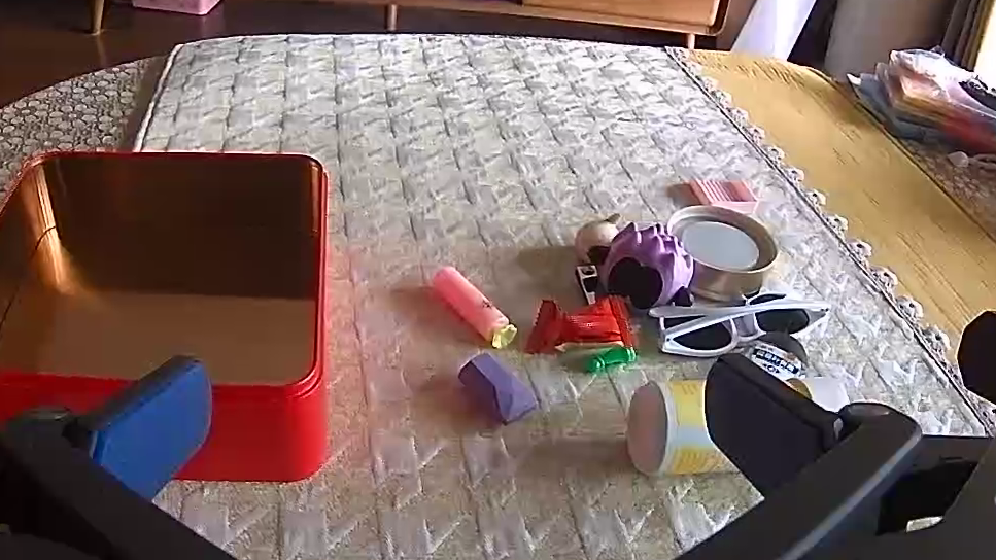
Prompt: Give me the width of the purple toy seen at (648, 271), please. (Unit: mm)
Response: around 48mm

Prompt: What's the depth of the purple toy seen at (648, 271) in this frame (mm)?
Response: around 423mm

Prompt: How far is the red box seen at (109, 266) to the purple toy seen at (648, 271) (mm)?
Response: around 316mm

